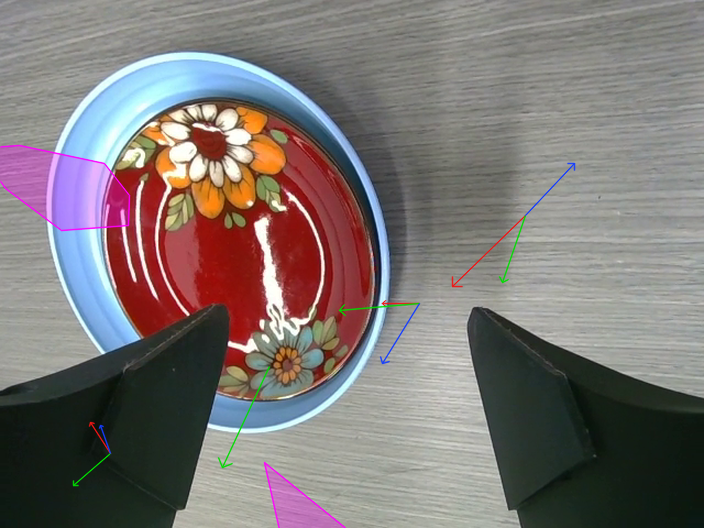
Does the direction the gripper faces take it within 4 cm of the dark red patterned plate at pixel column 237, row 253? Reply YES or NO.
NO
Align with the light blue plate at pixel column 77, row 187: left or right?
left
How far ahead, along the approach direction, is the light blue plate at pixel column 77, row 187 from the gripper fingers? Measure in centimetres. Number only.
10
